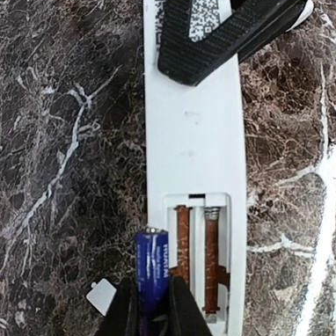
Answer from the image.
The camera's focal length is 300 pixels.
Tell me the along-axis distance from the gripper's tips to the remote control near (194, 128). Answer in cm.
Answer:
Looks like 3.3 centimetres.
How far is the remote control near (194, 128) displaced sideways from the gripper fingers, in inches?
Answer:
Maybe 0.5 inches right.
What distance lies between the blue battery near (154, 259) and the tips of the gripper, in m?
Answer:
About 0.017 metres from the blue battery near (154, 259).
